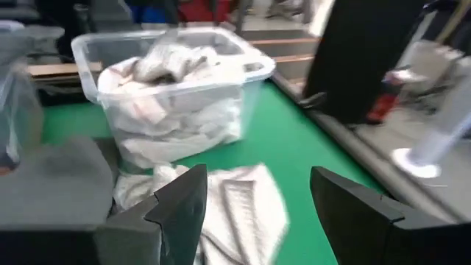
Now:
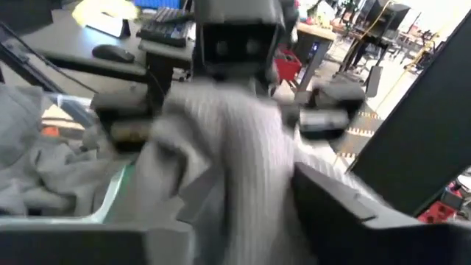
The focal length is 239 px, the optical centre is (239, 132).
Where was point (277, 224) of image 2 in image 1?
moved
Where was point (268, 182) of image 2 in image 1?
moved
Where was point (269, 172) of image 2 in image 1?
moved
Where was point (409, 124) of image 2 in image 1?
[345, 27]
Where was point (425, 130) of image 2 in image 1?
[359, 29]
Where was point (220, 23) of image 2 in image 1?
out of view
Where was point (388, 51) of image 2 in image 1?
out of view
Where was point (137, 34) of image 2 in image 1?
out of view
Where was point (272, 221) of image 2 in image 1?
moved
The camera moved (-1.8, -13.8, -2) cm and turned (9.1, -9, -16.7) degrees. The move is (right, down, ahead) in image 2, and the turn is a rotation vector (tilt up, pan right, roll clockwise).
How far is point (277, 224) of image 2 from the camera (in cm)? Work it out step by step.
Same point in image 1: it moved, so can't triangulate
Estimated depth ≈ 8.9 cm
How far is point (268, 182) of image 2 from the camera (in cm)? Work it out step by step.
Same point in image 1: it moved, so can't triangulate
Estimated depth ≈ 9.1 cm
